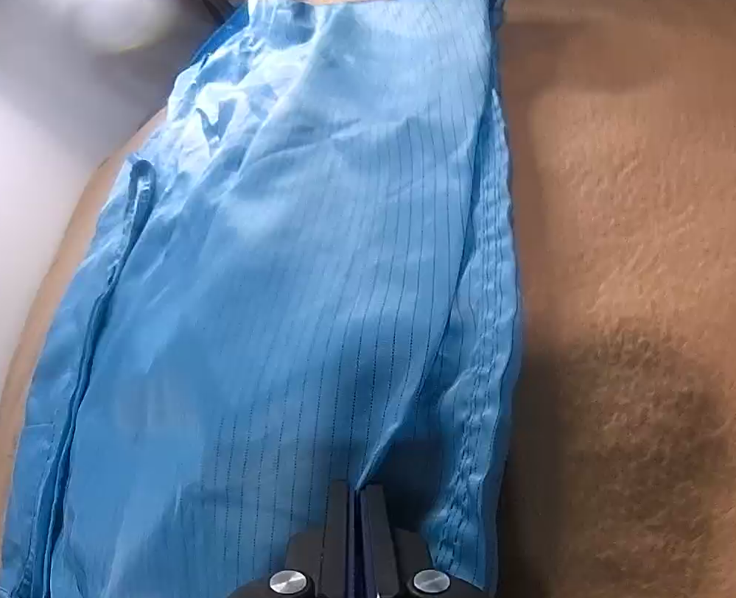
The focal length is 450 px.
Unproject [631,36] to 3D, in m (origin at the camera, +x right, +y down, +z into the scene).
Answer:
(0.139, -0.145, 0.183)

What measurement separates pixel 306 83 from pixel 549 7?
0.167 metres

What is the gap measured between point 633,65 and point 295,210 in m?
0.185

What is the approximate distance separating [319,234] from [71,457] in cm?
22.7

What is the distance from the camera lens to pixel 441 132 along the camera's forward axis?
197 millimetres

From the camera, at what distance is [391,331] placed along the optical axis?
0.152 meters

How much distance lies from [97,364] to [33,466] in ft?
0.396

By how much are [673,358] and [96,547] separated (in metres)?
0.275

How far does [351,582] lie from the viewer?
74 mm

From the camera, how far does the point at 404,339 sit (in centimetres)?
14.9

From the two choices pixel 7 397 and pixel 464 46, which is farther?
pixel 7 397

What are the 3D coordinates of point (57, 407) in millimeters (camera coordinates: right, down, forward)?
(-249, 78, 296)

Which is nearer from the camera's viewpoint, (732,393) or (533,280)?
(732,393)

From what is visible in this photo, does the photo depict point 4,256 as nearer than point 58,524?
No

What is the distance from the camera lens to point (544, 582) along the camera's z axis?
10.2 centimetres

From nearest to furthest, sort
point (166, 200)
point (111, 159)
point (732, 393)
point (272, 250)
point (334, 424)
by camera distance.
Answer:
point (732, 393)
point (334, 424)
point (272, 250)
point (166, 200)
point (111, 159)

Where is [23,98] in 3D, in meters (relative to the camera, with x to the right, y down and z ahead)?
(-0.623, -0.413, 0.615)

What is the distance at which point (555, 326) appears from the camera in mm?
140

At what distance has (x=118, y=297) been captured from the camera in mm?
312

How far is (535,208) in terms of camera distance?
0.165 metres

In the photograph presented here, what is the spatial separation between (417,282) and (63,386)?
1.015ft

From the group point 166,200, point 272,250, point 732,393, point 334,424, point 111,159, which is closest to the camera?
point 732,393

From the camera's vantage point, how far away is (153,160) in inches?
16.00
